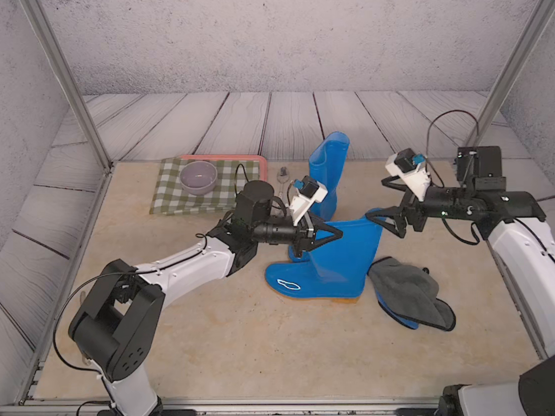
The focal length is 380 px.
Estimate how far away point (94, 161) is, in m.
1.218
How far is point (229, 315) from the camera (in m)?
0.910
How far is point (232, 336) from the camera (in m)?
0.869
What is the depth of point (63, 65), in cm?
98.6
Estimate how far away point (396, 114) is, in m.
1.143
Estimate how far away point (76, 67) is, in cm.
101.2
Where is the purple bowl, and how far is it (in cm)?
(195, 178), 114.2 cm
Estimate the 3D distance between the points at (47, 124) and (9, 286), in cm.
40.2
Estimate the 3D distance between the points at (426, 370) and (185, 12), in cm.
98.9
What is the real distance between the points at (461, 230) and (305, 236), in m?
0.610
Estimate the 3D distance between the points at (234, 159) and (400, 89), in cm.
54.2
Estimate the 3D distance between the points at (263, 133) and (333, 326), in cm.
60.7
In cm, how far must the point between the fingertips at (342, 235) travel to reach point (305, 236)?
9.7
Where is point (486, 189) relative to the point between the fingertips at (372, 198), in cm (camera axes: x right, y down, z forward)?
13.6, -1.9, -15.6
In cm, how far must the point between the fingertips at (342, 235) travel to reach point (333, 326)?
26.3
